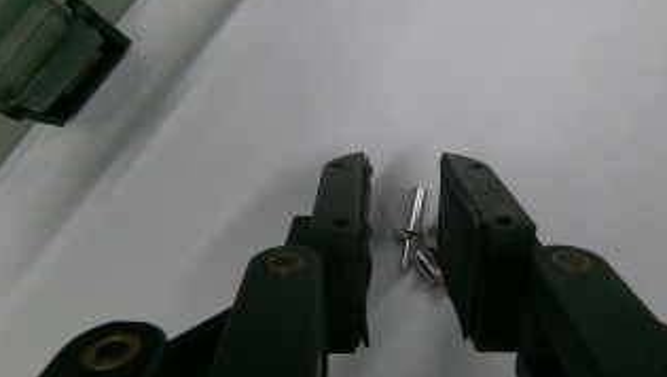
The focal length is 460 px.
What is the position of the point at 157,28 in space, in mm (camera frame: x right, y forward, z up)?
(-45, 123, 41)

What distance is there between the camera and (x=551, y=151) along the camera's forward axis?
12.2 centimetres

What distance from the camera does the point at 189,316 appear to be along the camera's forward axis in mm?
120

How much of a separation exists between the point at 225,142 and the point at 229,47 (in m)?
0.025

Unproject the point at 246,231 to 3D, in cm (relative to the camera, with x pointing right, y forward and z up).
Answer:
(-2.2, 12.1, -1.1)

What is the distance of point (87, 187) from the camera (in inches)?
4.77

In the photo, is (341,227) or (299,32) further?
(299,32)

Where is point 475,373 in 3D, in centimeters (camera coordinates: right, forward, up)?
(3.8, 12.0, -5.0)

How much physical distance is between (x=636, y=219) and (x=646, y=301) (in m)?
0.024

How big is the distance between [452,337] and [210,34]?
10.2 cm

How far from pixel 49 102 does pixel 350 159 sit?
64 millimetres

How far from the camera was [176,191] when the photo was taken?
12.1 cm

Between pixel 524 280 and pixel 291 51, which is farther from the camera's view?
pixel 291 51

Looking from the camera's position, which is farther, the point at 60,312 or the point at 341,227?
the point at 60,312

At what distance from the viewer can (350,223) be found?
0.255ft

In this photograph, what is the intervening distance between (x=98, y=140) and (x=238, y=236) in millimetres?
42

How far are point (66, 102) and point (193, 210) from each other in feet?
0.125

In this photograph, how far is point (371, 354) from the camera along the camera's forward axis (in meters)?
0.120

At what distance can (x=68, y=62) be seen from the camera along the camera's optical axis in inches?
3.88

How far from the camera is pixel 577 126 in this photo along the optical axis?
123mm

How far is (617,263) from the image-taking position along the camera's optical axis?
0.399 ft
